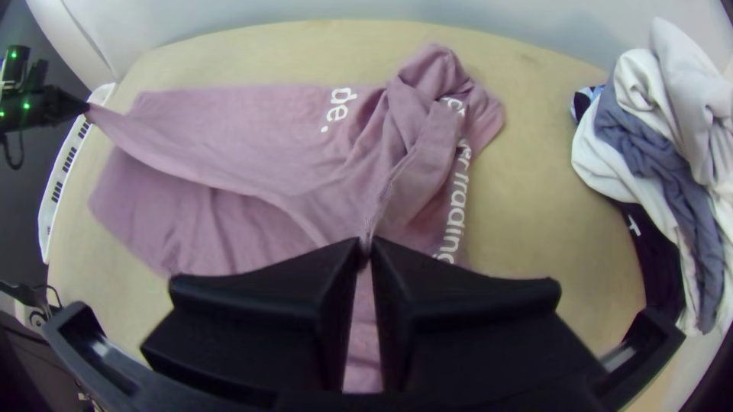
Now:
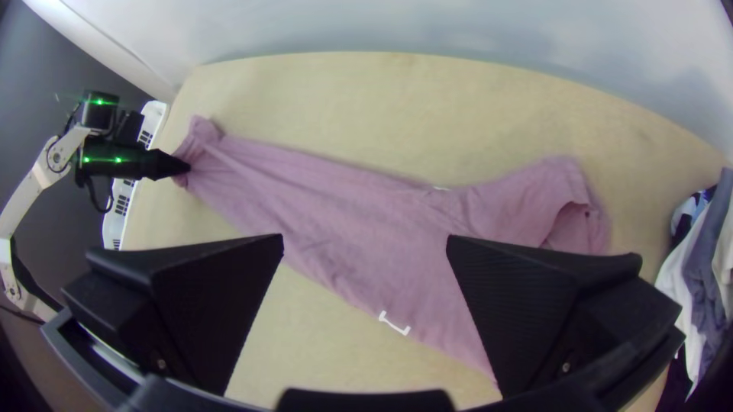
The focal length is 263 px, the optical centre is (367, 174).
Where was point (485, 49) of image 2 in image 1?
[388, 18]
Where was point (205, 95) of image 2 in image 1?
[152, 70]
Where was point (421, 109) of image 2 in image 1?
[331, 49]
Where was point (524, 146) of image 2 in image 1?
hidden
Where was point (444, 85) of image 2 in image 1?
[351, 35]
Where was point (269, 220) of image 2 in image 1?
[196, 141]
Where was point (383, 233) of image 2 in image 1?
[294, 128]
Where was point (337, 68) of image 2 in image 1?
[268, 34]
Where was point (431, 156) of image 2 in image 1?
[337, 74]
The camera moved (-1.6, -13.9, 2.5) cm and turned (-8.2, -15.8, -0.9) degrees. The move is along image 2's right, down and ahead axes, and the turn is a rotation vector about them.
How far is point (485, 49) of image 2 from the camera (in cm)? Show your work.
Match in image 1: (388, 18)
Lens distortion: too large to triangulate
Depth by eye: about 27.5 cm
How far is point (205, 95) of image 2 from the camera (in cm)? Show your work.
Match in image 1: (152, 70)
Lens distortion: too large to triangulate
Depth by eye: about 45.5 cm
